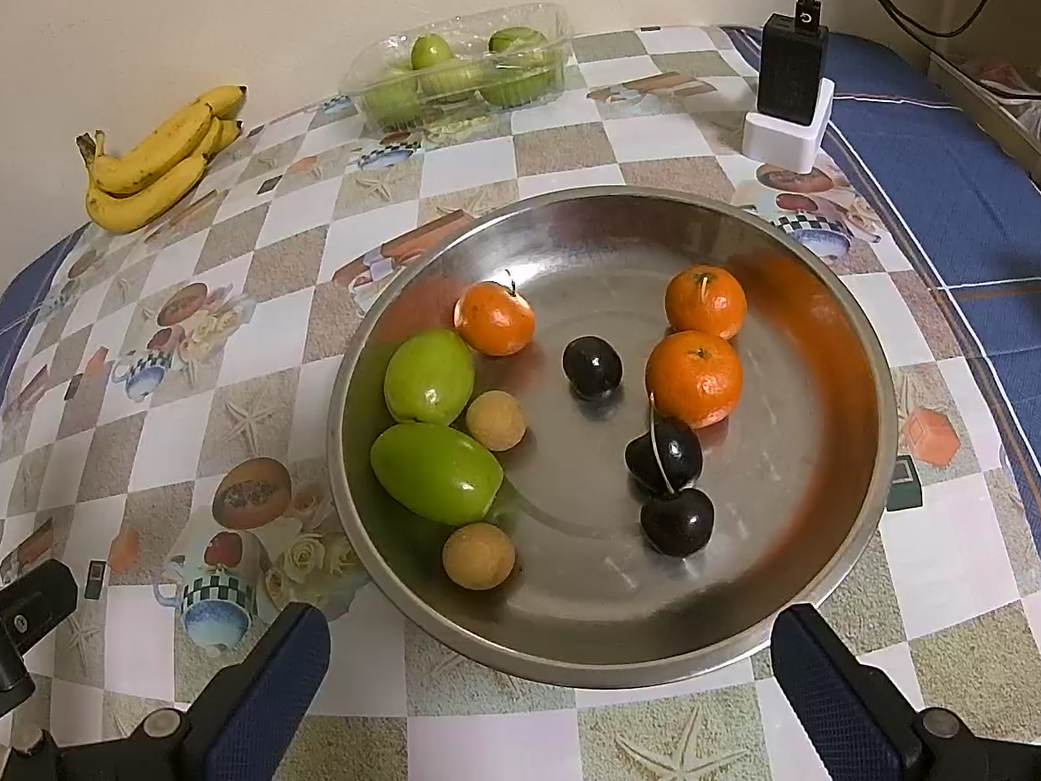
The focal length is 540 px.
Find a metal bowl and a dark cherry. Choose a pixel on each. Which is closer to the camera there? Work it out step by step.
Metal bowl: at (590, 607), depth: about 20.2 cm
Dark cherry: at (590, 363), depth: about 22.5 cm
Compare the depths: 20.2 < 22.5
Closer to the camera: metal bowl
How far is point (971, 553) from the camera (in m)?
0.180
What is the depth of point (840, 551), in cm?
16.4
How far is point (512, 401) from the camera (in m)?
0.228
